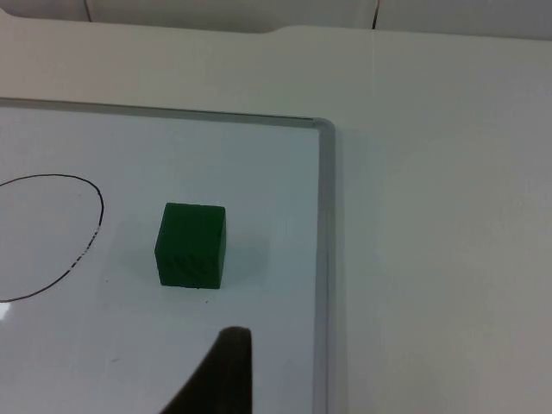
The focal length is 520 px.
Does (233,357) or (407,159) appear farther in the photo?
(407,159)

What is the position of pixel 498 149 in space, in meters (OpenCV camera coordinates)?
(0.237, -0.077, 0.561)

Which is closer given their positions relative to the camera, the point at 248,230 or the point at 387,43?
the point at 248,230

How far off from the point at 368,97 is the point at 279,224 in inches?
8.85

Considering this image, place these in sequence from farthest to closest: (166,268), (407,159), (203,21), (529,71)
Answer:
(203,21), (529,71), (407,159), (166,268)

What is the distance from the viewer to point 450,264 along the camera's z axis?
1.510ft

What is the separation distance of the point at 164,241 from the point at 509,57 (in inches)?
20.75

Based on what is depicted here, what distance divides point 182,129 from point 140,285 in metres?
0.199

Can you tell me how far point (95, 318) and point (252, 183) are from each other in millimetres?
193

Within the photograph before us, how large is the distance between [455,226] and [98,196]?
33.5 centimetres

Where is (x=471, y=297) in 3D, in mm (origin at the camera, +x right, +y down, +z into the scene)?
(163, 63, 438)

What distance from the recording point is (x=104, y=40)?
0.679 metres

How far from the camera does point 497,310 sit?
0.431m

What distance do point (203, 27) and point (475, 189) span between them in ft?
1.481

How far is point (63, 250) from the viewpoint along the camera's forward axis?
17.95 inches

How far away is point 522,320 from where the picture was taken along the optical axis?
426mm

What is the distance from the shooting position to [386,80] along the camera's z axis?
0.640 m

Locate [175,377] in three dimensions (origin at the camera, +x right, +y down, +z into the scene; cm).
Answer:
(-7.2, 11.3, 38.4)

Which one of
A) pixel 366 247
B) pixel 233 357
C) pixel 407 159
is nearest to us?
pixel 233 357

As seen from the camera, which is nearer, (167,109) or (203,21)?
(167,109)

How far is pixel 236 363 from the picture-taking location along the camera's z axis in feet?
0.320

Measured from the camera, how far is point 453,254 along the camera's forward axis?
1.533ft

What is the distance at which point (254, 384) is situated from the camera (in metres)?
0.382
